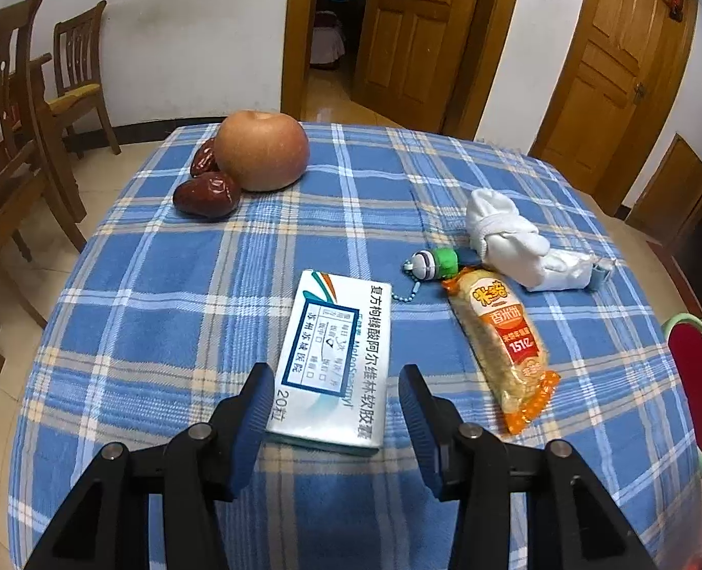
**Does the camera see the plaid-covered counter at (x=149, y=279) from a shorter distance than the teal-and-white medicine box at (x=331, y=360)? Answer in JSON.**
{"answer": false}

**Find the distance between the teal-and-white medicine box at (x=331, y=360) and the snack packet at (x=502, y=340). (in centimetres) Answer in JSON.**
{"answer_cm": 9.2}

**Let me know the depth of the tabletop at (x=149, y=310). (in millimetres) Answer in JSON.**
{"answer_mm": 159}

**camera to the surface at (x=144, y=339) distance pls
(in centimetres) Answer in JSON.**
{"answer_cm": 14.6}

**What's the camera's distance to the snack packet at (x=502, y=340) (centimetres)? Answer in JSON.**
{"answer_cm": 15.4}

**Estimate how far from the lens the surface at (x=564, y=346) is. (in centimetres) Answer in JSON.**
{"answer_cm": 18.3}

